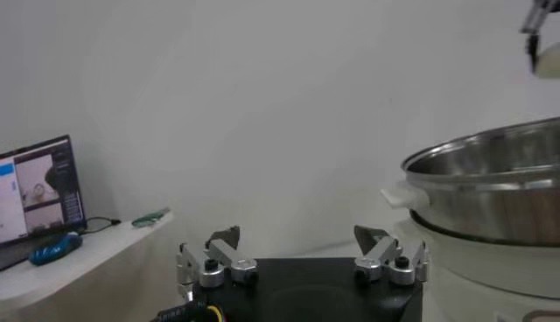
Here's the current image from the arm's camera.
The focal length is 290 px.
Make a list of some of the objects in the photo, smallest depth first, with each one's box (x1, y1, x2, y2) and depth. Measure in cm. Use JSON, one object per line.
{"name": "stainless steel pot", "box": [382, 117, 560, 247], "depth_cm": 26.8}
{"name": "white electric cooker", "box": [382, 118, 560, 322], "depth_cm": 28.4}
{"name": "blue computer mouse", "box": [29, 233, 82, 266], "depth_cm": 51.8}
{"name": "laptop", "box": [0, 135, 87, 270], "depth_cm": 74.1}

